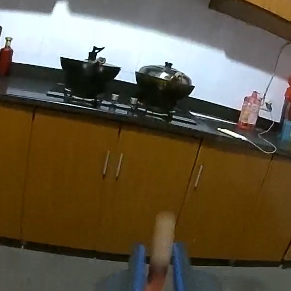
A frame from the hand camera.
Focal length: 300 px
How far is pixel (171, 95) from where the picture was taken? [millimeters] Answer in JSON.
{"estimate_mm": 1536}
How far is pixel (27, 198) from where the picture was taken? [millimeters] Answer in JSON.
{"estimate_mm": 1314}
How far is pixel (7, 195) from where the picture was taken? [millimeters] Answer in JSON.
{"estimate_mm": 1290}
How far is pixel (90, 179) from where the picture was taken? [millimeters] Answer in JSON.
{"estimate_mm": 1339}
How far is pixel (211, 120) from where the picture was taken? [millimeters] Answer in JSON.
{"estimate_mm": 1758}
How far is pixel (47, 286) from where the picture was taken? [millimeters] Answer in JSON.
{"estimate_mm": 1190}
